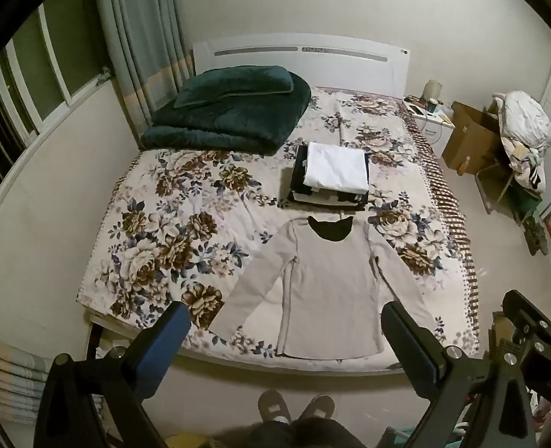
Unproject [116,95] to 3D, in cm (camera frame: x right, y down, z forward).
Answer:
(-97.2, -79.0, 101.0)

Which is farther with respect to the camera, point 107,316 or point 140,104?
point 140,104

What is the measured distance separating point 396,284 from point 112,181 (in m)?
1.52

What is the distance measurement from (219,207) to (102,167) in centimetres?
83.8

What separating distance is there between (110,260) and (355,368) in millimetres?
956

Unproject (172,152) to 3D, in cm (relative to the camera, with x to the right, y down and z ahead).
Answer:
(-52.8, -36.8, 107.5)

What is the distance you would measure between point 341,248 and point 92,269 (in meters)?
0.99

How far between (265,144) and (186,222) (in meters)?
0.48

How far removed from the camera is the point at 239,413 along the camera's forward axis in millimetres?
816

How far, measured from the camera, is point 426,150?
3.400 ft

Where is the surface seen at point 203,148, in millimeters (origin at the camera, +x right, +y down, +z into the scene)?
(-353, -374, 1066)

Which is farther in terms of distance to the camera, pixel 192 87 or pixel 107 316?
pixel 192 87

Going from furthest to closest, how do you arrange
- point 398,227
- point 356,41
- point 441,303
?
point 356,41 > point 398,227 > point 441,303

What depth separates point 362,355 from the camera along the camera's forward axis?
54.9 centimetres

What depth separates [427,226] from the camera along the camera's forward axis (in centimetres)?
76.7

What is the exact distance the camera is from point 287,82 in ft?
3.58

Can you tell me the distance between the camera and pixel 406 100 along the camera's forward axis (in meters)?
1.47

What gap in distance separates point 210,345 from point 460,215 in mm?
1110

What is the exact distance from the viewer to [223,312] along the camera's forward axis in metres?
0.66

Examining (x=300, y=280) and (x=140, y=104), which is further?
(x=140, y=104)

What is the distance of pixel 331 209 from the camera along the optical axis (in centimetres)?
84.9

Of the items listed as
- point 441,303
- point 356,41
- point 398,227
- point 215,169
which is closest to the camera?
point 441,303

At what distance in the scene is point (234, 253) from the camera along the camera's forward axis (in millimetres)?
756
